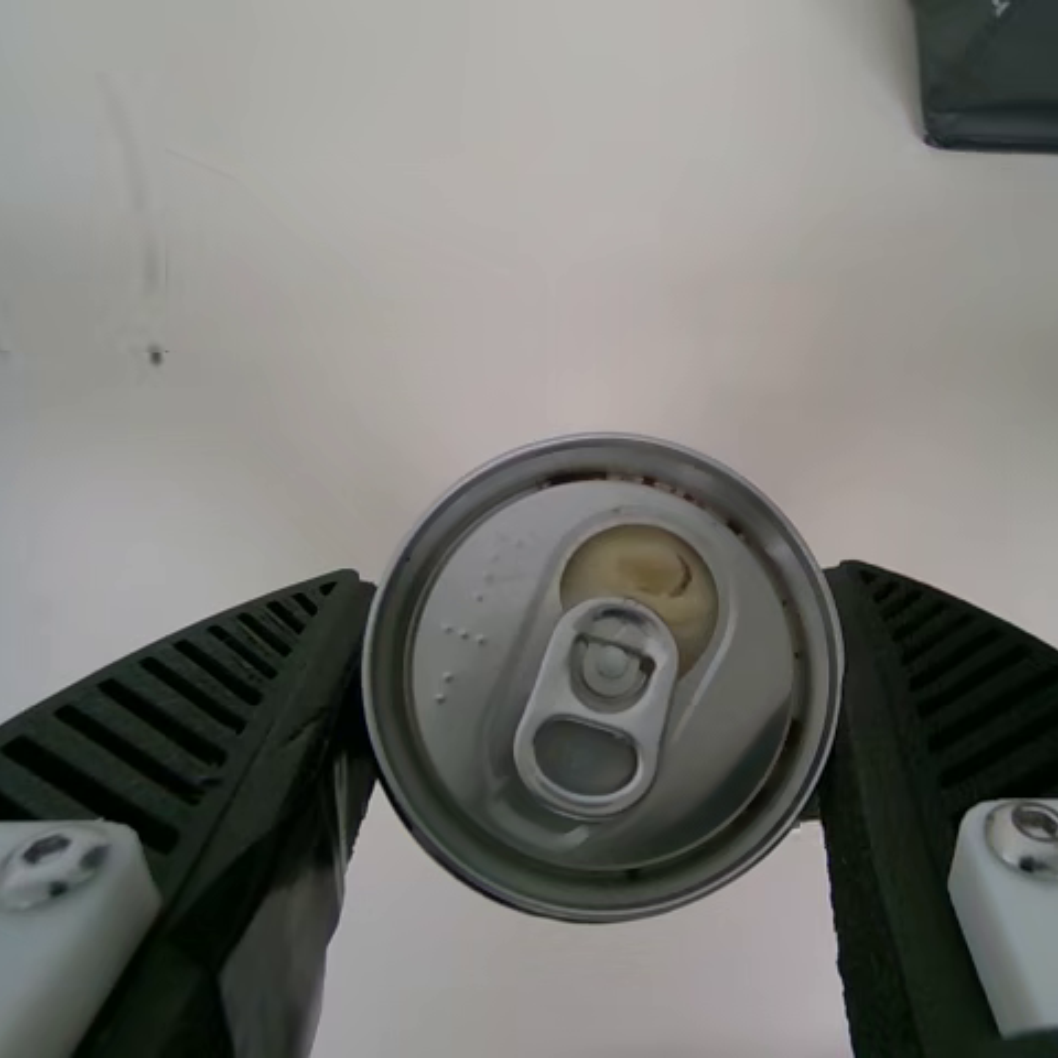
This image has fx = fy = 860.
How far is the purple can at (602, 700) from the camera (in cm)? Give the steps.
True span ≈ 5.8 cm
Opposite edges: (602, 435), (602, 920)
Apparent span = 920 − 435 = 485 px
Depth = focal length × true span / apparent span = 860 × 5.8 / 485 = 10.3 cm
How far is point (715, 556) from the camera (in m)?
0.109
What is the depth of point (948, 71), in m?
0.415
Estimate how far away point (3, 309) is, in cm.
33.5
